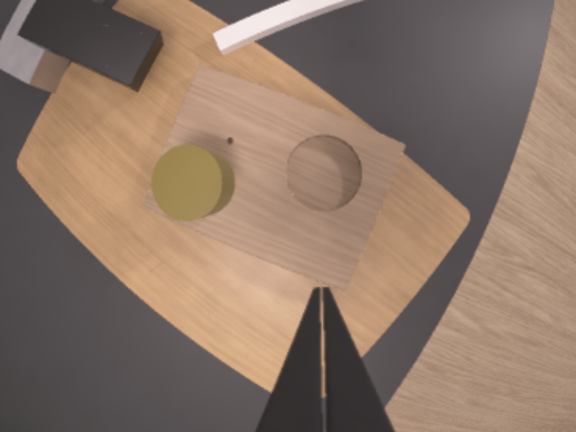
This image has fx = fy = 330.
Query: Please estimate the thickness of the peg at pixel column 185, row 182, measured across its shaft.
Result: 0.045 meters
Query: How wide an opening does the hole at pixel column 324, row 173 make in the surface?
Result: 0.052 meters
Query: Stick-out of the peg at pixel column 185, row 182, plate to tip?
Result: 0.037 meters
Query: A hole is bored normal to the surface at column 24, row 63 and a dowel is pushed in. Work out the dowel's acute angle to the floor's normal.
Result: 0 deg
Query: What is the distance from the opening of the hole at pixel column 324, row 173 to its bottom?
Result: 0.008 meters
